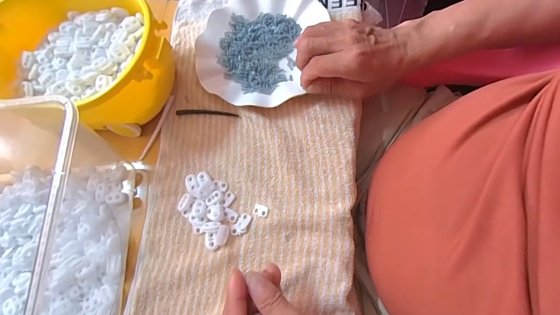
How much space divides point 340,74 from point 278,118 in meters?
0.10

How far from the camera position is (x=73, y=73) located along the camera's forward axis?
369 millimetres

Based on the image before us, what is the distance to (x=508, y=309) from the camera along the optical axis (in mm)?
208

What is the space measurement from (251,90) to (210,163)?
0.351 feet

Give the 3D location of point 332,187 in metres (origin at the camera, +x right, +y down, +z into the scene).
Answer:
(0.060, 0.034, 0.353)

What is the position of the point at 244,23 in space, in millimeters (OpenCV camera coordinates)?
(-50, -190, 429)

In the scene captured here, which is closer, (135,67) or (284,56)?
(135,67)

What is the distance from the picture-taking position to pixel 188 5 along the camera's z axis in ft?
1.54

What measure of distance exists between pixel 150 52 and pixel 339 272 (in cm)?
31.3

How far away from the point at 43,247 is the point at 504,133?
0.37 m

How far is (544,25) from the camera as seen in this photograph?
330 millimetres

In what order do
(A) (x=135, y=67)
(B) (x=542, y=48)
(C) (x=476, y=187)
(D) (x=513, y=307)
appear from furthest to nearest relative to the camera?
1. (B) (x=542, y=48)
2. (A) (x=135, y=67)
3. (C) (x=476, y=187)
4. (D) (x=513, y=307)

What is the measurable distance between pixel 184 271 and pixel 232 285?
0.11 m

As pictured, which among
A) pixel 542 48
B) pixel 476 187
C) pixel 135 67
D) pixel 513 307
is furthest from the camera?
pixel 542 48

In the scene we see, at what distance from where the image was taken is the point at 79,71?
1.217 ft

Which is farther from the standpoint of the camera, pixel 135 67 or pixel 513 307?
pixel 135 67

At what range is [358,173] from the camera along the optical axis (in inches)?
16.84

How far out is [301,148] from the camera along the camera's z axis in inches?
14.65

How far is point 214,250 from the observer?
348 mm

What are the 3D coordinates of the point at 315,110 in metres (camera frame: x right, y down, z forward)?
(0.045, -0.060, 0.383)

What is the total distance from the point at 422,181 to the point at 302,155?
0.14 metres

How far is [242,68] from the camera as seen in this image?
40.9 cm

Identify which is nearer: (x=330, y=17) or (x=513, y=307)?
(x=513, y=307)
